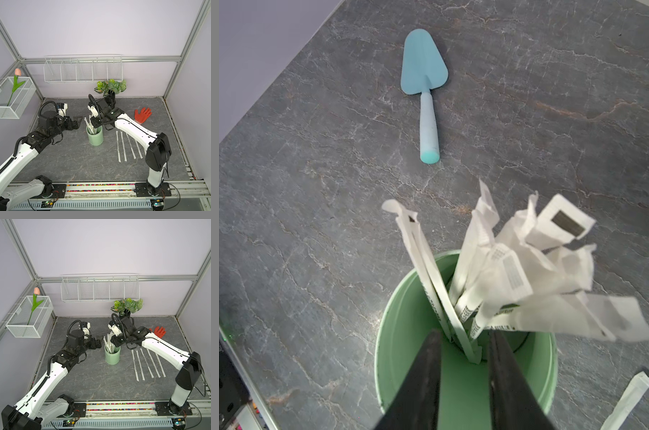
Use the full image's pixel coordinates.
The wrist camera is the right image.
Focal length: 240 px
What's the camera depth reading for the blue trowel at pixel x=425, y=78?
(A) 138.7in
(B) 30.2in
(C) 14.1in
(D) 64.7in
C
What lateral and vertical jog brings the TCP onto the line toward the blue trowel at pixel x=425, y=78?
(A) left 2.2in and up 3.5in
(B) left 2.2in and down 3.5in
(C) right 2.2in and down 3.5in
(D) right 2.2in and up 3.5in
A
